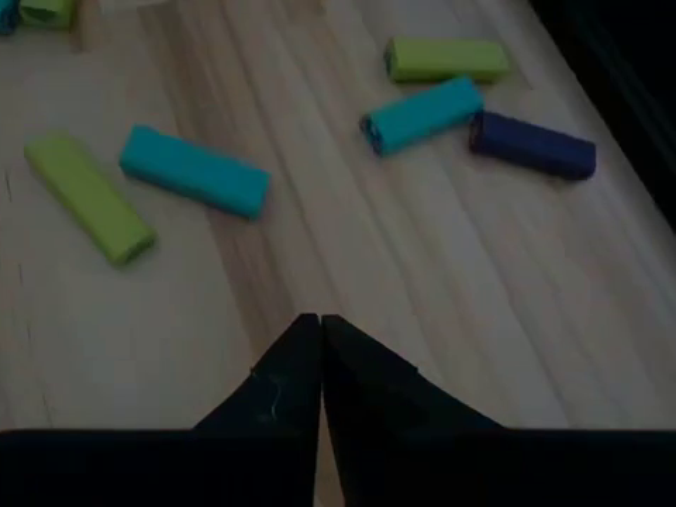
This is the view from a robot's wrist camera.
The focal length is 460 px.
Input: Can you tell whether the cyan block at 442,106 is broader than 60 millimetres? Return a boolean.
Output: False
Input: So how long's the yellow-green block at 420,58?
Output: 81 millimetres.
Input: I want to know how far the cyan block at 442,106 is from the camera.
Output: 272 millimetres.
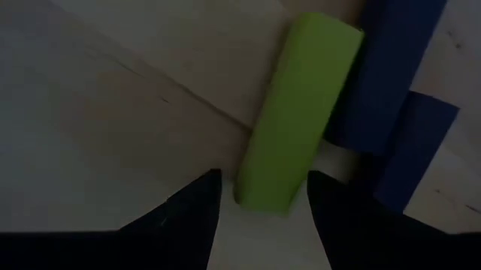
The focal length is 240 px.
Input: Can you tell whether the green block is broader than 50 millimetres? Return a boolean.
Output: False
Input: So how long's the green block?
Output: 71 millimetres.
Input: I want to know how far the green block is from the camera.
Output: 77 millimetres.
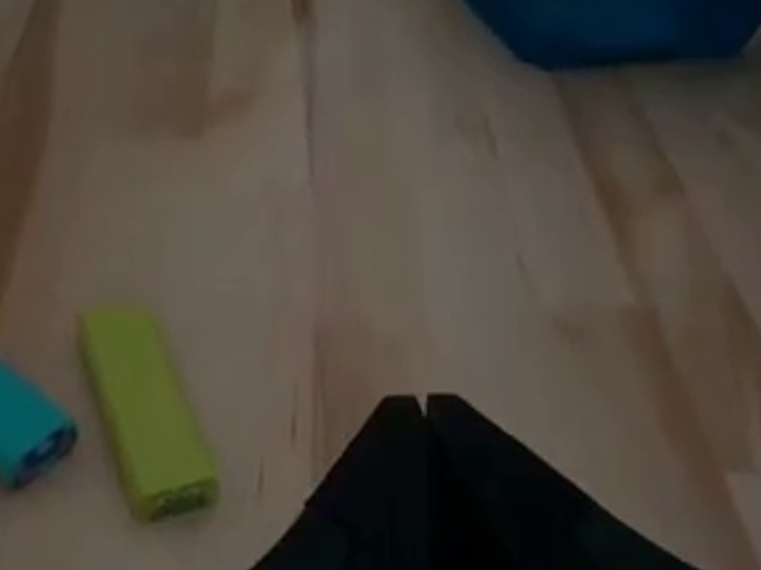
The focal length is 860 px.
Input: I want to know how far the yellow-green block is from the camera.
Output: 251 millimetres.
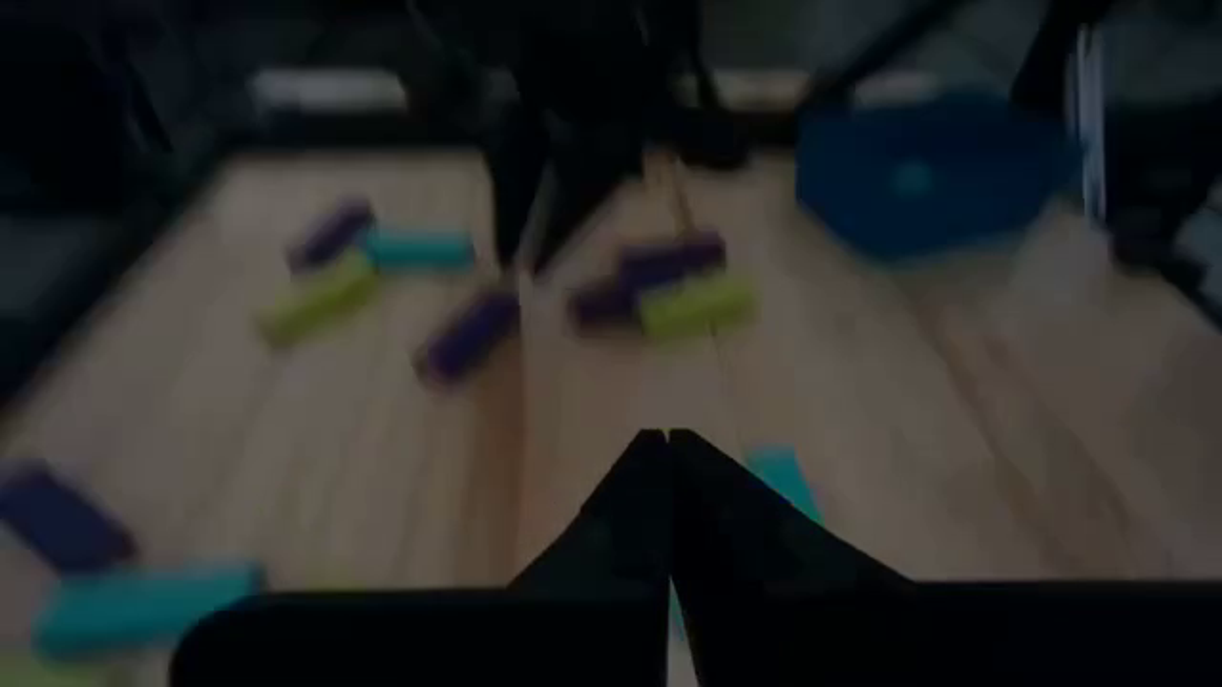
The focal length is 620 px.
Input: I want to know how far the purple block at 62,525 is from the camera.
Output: 263 millimetres.
